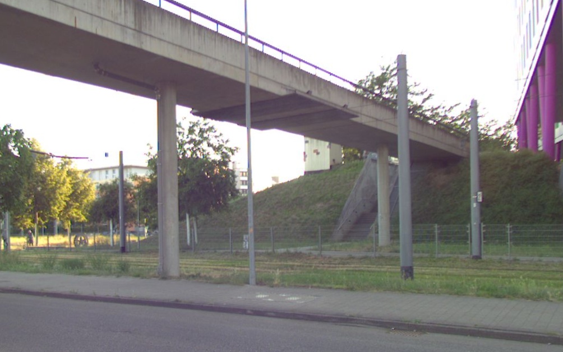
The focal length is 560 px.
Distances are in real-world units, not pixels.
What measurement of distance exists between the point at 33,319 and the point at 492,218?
1174 inches

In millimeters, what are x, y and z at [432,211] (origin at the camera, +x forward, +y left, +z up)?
(36831, -9141, -2220)

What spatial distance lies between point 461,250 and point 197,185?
1446 centimetres

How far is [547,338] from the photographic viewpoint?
8407 millimetres

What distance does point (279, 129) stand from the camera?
26.4m

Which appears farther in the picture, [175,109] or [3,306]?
[175,109]

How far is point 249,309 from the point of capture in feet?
34.4

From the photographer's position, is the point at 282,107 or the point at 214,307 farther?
the point at 282,107

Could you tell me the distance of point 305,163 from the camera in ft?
160

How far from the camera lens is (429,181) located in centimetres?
4018

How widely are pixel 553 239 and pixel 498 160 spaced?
25.4 feet

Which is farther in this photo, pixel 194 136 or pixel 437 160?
pixel 437 160

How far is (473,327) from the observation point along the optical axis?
894cm

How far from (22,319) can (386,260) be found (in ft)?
59.2

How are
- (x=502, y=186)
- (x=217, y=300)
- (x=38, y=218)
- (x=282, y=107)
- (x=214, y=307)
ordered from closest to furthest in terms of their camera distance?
(x=214, y=307) < (x=217, y=300) < (x=282, y=107) < (x=502, y=186) < (x=38, y=218)

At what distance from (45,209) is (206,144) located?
1031 inches

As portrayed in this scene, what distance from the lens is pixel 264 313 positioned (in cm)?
1041

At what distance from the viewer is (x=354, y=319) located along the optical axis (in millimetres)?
9627

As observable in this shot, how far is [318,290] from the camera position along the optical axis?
13.2 m

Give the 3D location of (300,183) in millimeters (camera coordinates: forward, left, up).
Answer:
(46733, -1462, -598)

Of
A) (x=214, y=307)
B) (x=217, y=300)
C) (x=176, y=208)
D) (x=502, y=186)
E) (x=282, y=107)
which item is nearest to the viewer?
(x=214, y=307)

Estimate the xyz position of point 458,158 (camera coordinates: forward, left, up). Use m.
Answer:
(41.45, -11.84, 1.02)

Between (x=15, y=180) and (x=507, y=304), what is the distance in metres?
18.7
